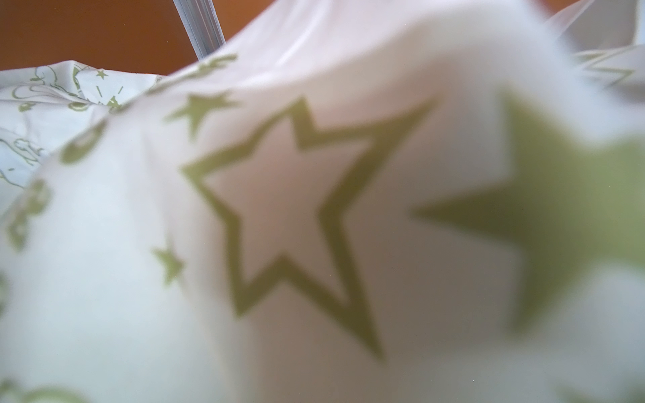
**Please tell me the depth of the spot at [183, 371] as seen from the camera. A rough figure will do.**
6 cm.

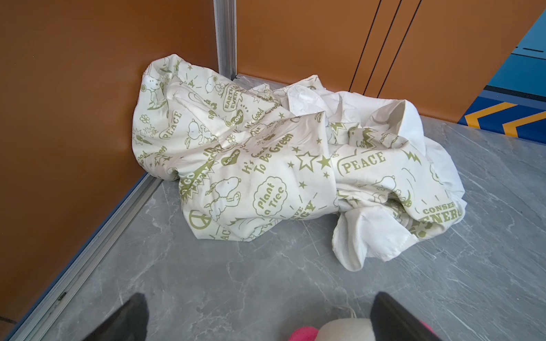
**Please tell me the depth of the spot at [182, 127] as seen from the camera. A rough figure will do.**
35 cm.

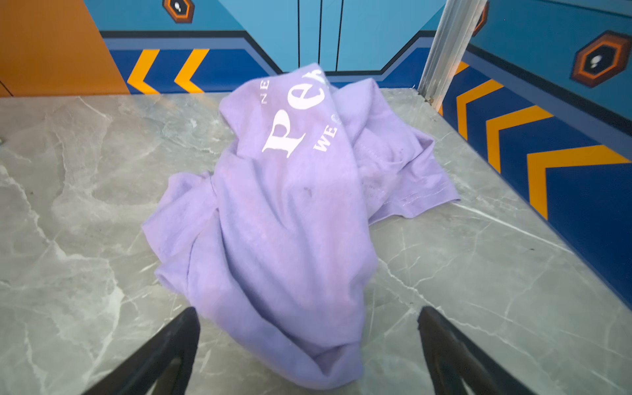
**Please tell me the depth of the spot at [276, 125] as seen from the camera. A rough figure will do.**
19 cm.

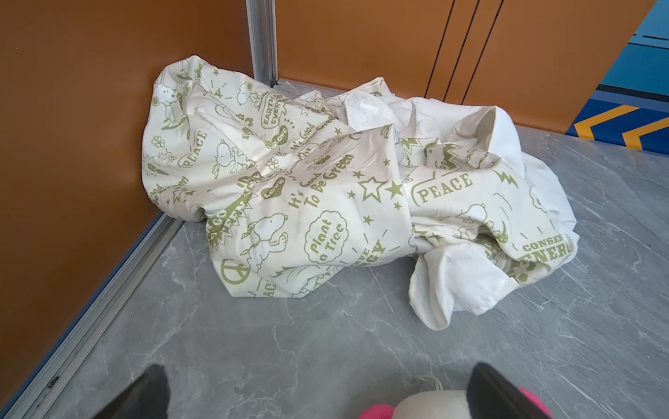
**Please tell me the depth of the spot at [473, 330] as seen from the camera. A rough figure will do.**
33 cm.

